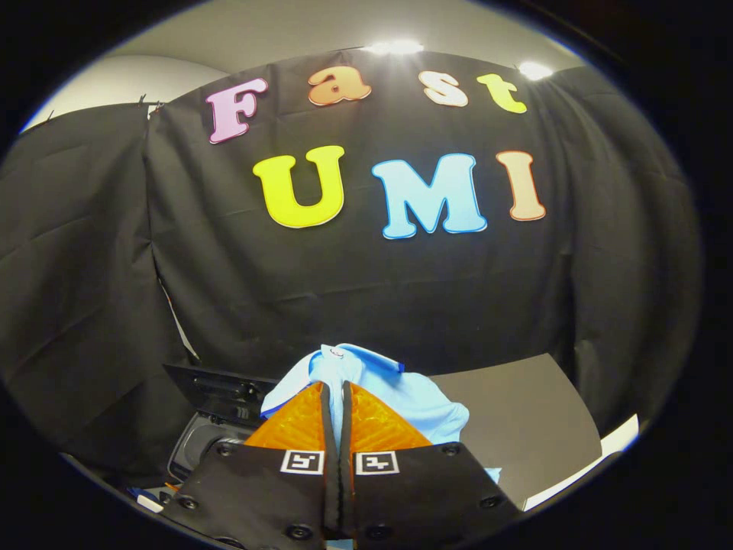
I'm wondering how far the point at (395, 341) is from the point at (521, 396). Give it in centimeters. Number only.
58.6
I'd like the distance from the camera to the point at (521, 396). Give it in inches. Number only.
15.7
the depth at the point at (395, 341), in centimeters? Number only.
93.2
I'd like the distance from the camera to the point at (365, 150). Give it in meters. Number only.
0.729
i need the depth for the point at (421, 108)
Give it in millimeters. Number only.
663
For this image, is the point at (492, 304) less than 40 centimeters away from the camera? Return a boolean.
False
